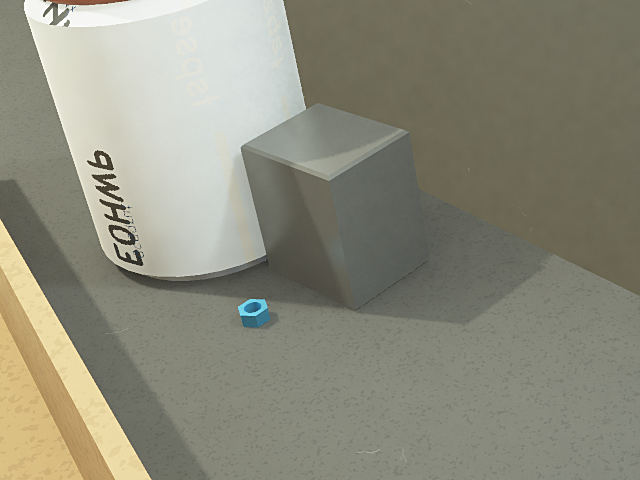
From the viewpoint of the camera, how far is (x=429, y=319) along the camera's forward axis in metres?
0.403

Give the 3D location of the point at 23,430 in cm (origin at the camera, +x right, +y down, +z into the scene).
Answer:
(-9.4, 6.0, 38.7)

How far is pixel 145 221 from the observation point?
0.433 metres

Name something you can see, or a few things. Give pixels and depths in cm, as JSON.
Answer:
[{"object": "block", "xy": [337, 203], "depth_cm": 39.3}]

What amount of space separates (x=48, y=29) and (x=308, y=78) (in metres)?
0.481

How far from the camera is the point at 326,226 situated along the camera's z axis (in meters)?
0.402

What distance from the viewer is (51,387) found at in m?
0.330

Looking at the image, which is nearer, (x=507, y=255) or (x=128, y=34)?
(x=128, y=34)

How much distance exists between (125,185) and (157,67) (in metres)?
0.049

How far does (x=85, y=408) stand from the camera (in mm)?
269

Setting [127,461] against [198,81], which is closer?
[127,461]

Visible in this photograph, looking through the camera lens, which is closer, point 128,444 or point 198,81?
point 128,444

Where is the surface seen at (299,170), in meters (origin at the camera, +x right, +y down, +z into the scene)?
(-0.007, -0.023, 0.398)

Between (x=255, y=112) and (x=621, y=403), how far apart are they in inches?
6.23

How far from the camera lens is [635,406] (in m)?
0.349

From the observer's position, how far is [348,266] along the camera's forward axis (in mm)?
405

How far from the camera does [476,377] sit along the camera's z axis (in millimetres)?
373
